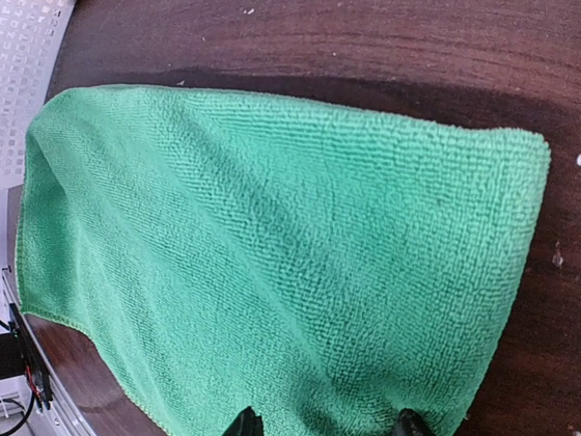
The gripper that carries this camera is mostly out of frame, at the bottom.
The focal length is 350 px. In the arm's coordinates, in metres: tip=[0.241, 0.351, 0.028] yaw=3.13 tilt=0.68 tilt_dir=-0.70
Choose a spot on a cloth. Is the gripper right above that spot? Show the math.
Cloth: at (275, 261)
Spot straight below the gripper: (332, 422)
Gap right in the image ≈ -0.014 m
Gap up in the image ≈ 0.048 m
Image right, in the arm's axes = (cos(yaw), sin(yaw)) = (cos(3.13), sin(3.13)) = (-1.000, 0.012)
Image up, in the arm's axes = (-sin(yaw), cos(yaw)) = (-0.012, -1.000)
Move = gap right × image right + gap up × image up = -0.014 × (-1.000, 0.012) + 0.048 × (-0.012, -1.000) = (0.013, -0.048) m
Target = tip + move = (0.241, 0.351) + (0.013, -0.048) = (0.254, 0.303) m
Distance to move = √(0.013² + (-0.048)²) = 0.050 m
Lined up (within 0.02 m)? 0.050 ≥ 0.02, so no
